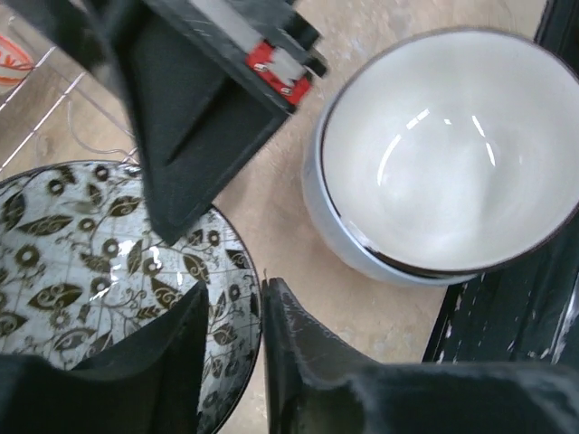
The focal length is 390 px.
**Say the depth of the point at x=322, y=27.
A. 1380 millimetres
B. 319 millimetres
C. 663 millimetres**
B

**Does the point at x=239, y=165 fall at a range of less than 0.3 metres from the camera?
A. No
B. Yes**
B

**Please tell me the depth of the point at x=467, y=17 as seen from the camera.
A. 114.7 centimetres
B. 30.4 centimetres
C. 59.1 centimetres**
B

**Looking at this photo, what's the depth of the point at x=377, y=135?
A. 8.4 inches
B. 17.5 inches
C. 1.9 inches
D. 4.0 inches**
A

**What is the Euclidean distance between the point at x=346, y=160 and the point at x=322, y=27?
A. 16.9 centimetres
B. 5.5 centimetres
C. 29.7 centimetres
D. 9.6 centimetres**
A

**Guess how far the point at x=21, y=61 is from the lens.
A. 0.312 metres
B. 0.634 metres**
A

